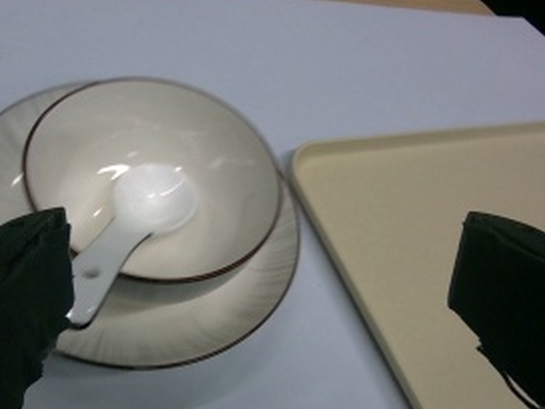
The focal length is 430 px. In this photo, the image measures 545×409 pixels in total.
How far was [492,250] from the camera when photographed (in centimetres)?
8.6

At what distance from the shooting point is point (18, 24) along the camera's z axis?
0.307 m

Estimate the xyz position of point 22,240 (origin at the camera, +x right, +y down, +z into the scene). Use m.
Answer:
(-0.045, 0.006, 0.073)

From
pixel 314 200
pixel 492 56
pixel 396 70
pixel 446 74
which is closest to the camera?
pixel 314 200

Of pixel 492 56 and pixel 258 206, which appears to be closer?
pixel 258 206

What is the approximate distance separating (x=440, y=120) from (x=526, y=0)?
0.970 m

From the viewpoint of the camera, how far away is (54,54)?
0.992ft

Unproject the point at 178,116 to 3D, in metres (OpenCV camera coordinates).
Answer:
(-0.050, -0.046, 0.226)

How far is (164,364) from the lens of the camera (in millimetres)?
179

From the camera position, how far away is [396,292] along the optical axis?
291 mm

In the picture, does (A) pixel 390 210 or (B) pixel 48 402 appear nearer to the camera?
(B) pixel 48 402

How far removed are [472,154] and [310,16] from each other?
0.219 m

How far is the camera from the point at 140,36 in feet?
1.153

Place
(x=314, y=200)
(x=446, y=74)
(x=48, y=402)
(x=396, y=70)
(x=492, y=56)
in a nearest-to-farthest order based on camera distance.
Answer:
(x=48, y=402) < (x=314, y=200) < (x=396, y=70) < (x=446, y=74) < (x=492, y=56)

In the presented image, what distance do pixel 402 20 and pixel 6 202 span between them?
20.02 inches

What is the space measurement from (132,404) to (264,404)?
6.5cm

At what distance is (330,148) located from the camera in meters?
0.344

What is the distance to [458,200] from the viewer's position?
0.376 meters

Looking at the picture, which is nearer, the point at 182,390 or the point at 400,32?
the point at 182,390

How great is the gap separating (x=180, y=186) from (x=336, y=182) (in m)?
0.137

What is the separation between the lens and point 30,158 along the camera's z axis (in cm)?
16.9

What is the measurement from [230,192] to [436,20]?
1.636 ft

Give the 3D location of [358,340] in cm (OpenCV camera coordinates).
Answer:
(5.0, 8.0, 26.1)
